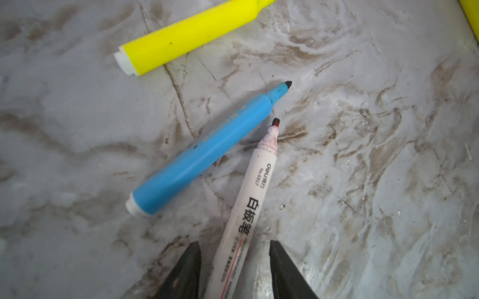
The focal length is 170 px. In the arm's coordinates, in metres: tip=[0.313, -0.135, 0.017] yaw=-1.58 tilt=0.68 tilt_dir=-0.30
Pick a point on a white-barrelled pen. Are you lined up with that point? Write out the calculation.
White-barrelled pen: pixel (248, 202)
Going straight down, the gripper lands at: (235, 254)
Error right in the image ≈ 0.007 m
Error up in the image ≈ 0.027 m
Image right, in the arm's axes = (cos(yaw), sin(yaw)) = (cos(-1.58), sin(-1.58)) = (-0.009, -1.000)
Image up, in the arm's axes = (-sin(yaw), cos(yaw)) = (1.000, -0.009)
Move = error right × image right + error up × image up = 0.007 × (-0.009, -1.000) + 0.027 × (1.000, -0.009) = (0.027, -0.007) m
Goal = tip + move = (0.313, -0.135) + (0.027, -0.007) = (0.340, -0.142) m
Length of the move = √(0.027² + (-0.007)²) = 0.028 m
Lined up (within 0.02 m)? 0.028 ≥ 0.02, so no
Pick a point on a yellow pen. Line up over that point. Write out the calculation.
Yellow pen: pixel (191, 36)
Going straight down, the gripper lands at: (235, 254)
Error right in the image ≈ -0.028 m
Error up in the image ≈ 0.121 m
Image right, in the arm's axes = (cos(yaw), sin(yaw)) = (cos(-1.58), sin(-1.58)) = (-0.009, -1.000)
Image up, in the arm's axes = (-sin(yaw), cos(yaw)) = (1.000, -0.009)
Move = error right × image right + error up × image up = -0.028 × (-0.009, -1.000) + 0.121 × (1.000, -0.009) = (0.121, 0.027) m
Goal = tip + move = (0.313, -0.135) + (0.121, 0.027) = (0.434, -0.108) m
Length of the move = √(0.121² + 0.027²) = 0.124 m
Lined up to begin with (within 0.02 m)? 0.124 ≥ 0.02, so no
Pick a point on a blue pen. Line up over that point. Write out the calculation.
Blue pen: pixel (202, 155)
Going straight down, the gripper lands at: (235, 254)
Error right in the image ≈ -0.019 m
Error up in the image ≈ 0.051 m
Image right, in the arm's axes = (cos(yaw), sin(yaw)) = (cos(-1.58), sin(-1.58)) = (-0.009, -1.000)
Image up, in the arm's axes = (-sin(yaw), cos(yaw)) = (1.000, -0.009)
Move = error right × image right + error up × image up = -0.019 × (-0.009, -1.000) + 0.051 × (1.000, -0.009) = (0.051, 0.019) m
Goal = tip + move = (0.313, -0.135) + (0.051, 0.019) = (0.364, -0.116) m
Length of the move = √(0.051² + 0.019²) = 0.054 m
Lined up to begin with (within 0.02 m)? 0.054 ≥ 0.02, so no
